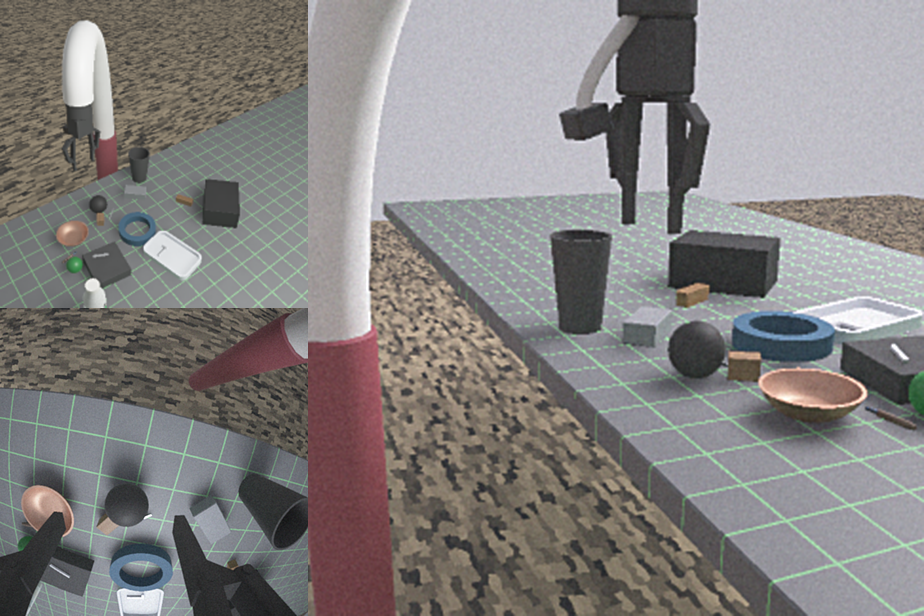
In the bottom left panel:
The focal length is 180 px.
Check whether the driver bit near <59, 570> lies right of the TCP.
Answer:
no
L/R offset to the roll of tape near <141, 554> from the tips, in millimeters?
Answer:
18 millimeters right.
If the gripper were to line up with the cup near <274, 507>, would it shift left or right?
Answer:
Right, that's it.
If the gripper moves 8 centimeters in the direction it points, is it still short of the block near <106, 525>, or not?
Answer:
yes
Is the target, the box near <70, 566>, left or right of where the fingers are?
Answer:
It's left for the box near <70, 566>.
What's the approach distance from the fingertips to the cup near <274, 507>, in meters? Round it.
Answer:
0.05 meters in the pointing direction.
